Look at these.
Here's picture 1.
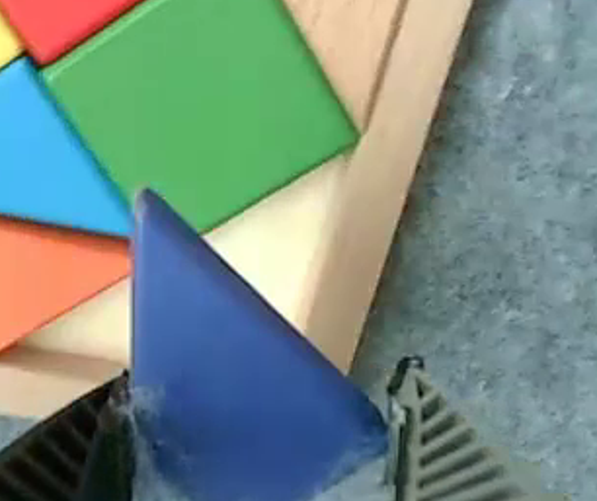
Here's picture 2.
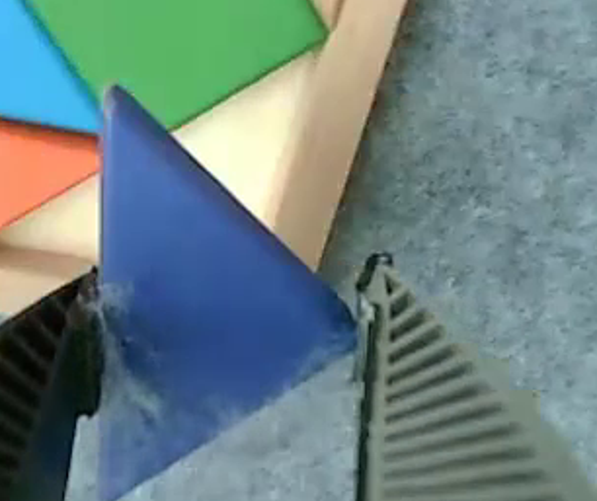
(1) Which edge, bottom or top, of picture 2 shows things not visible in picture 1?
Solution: bottom
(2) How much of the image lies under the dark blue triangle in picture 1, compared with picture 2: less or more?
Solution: less
